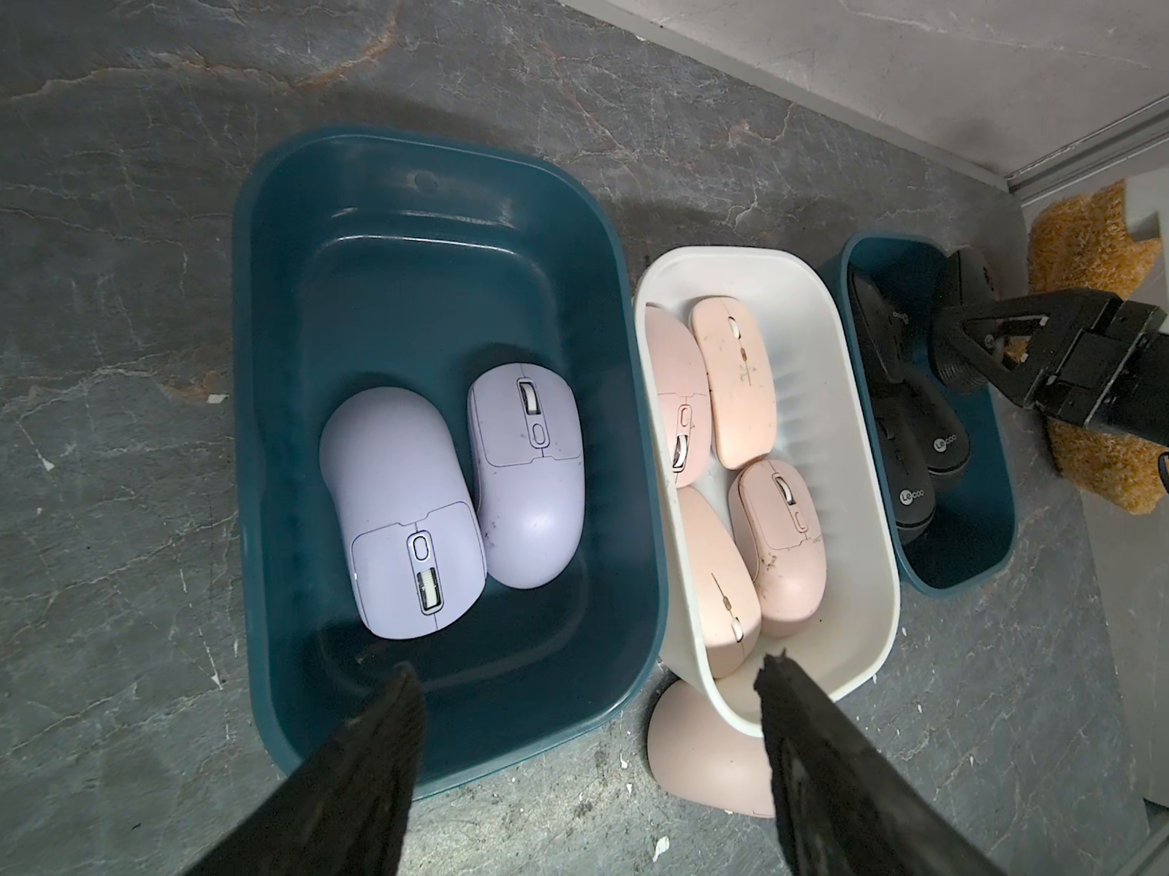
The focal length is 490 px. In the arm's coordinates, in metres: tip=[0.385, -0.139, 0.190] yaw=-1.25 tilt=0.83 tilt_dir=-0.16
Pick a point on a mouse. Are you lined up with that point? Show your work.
Mouse: pixel (388, 460)
Where the gripper would land if lowered vertically: (448, 611)
Gap right in the image ≈ -0.032 m
Gap up in the image ≈ 0.061 m
Image right, in the arm's axes = (cos(yaw), sin(yaw)) = (cos(-1.25), sin(-1.25)) = (0.315, -0.949)
Image up, in the arm's axes = (-sin(yaw), cos(yaw)) = (0.949, 0.315)
Move = gap right × image right + gap up × image up = -0.032 × (0.315, -0.949) + 0.061 × (0.949, 0.315) = (0.048, 0.050) m
Target = tip + move = (0.385, -0.139) + (0.048, 0.050) = (0.433, -0.089) m
Length of the move = √(0.048² + 0.050²) = 0.069 m
Lined up (within 0.02 m)? 0.069 ≥ 0.02, so no
